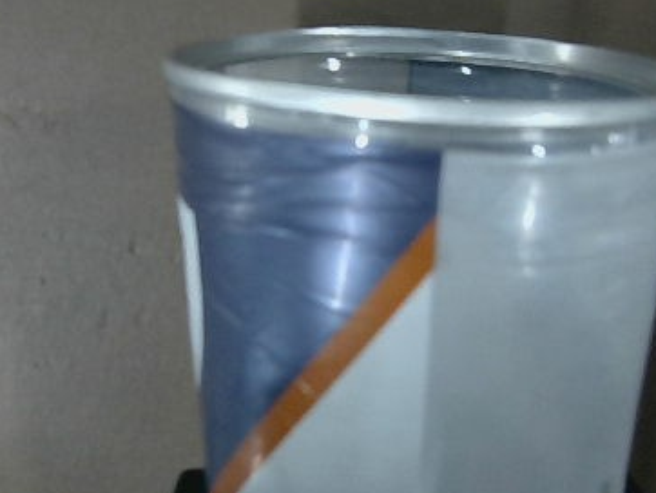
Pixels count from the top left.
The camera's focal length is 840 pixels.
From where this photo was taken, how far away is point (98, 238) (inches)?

around 6.8 in

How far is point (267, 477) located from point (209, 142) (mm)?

around 47 mm

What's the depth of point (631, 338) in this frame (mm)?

around 115 mm

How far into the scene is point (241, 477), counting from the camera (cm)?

around 12.1 cm

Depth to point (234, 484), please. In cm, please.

around 12.2 cm

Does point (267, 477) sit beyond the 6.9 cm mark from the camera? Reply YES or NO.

YES

